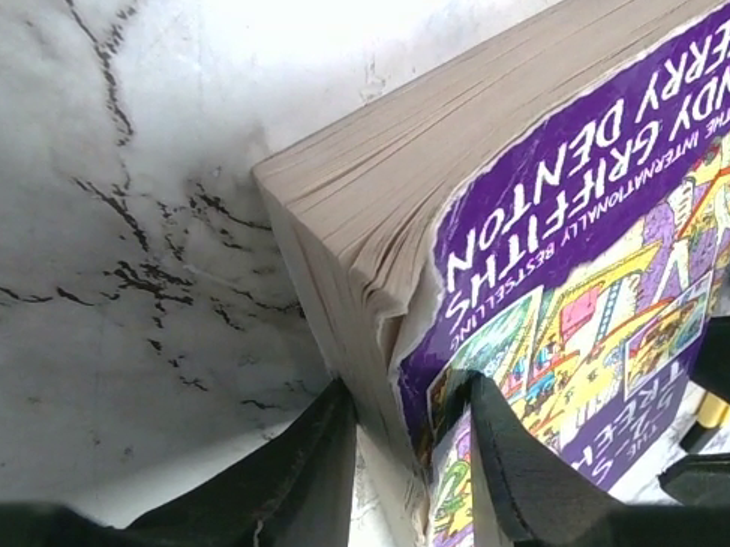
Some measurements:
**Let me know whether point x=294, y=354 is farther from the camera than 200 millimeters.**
no

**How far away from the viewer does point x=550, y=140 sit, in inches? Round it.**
about 4 inches

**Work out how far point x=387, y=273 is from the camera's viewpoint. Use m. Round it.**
about 0.09 meters

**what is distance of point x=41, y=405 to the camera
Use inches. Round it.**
about 4 inches

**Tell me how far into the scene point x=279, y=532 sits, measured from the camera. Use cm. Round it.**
about 7 centimeters

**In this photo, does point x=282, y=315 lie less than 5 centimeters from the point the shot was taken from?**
no

